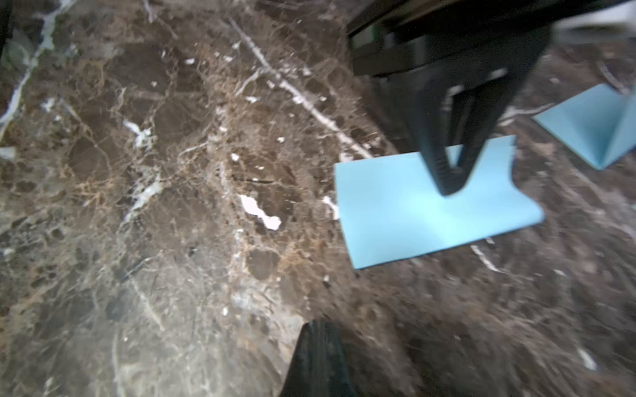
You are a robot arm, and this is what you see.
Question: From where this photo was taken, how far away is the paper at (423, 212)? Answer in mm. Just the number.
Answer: 138

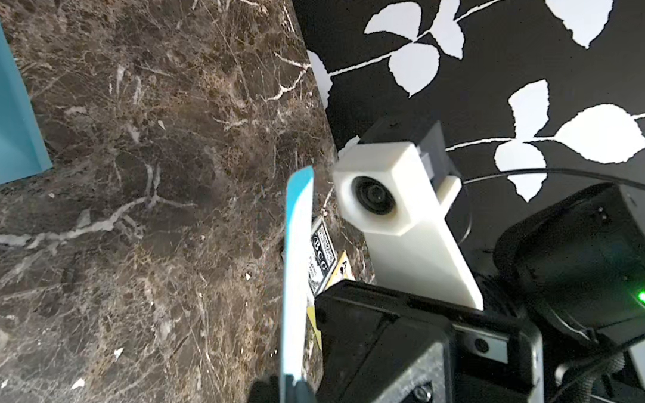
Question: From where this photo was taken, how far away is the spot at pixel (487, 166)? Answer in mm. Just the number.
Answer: 675

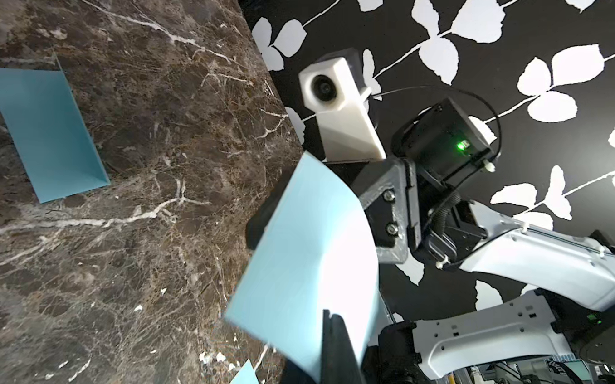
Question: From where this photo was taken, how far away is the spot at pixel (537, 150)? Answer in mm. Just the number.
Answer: 635

